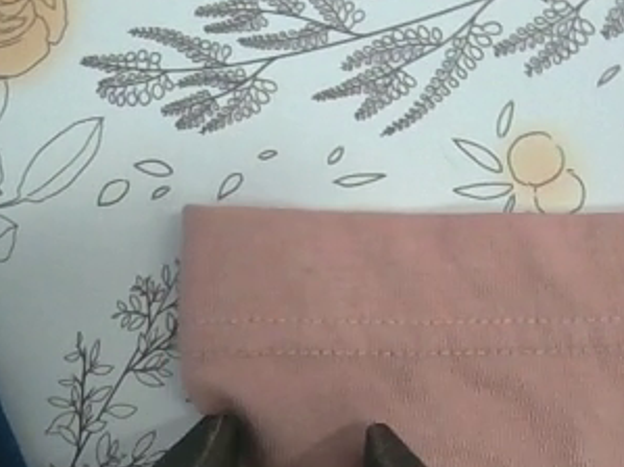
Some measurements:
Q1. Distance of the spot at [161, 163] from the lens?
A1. 15.3 centimetres

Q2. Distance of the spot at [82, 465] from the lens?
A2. 14.8 centimetres

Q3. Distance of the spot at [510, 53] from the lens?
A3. 15.8 centimetres

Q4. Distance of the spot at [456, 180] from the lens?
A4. 15.5 centimetres

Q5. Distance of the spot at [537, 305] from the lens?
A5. 15.1 centimetres

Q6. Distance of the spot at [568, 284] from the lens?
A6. 15.2 centimetres

